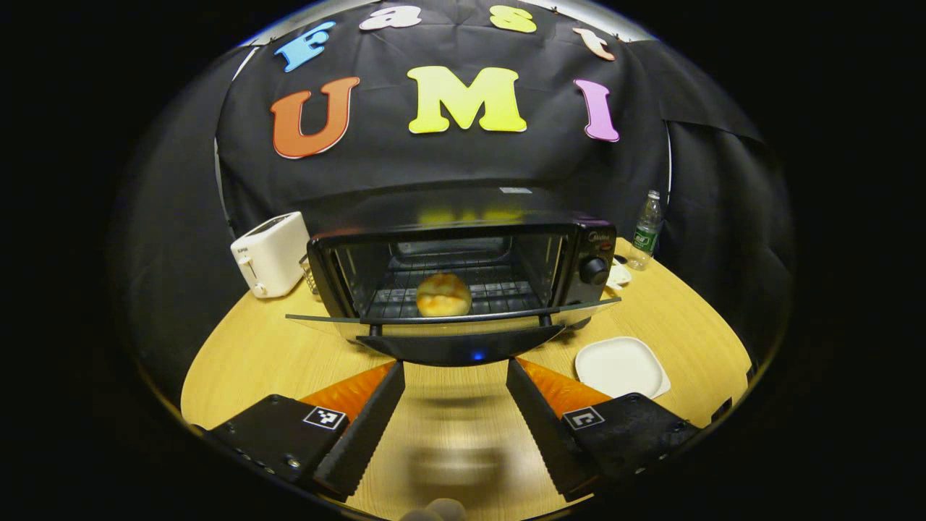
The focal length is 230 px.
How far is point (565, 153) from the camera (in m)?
0.54
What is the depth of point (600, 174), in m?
0.58
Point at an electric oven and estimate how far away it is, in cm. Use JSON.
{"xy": [463, 267], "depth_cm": 37.4}
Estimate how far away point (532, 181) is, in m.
0.58
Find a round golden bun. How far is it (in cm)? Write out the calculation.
Pixel: (443, 294)
Edge pixels: (417, 294), (469, 294)
Size in pixels = 469 − 417 = 52 px
Actual size ≈ 5.8 cm
Depth = focal length × actual size ÷ size in pixels = 230 × 5.8 ÷ 52 = 25.7 cm
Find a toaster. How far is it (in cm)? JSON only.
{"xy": [271, 253], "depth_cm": 33.6}
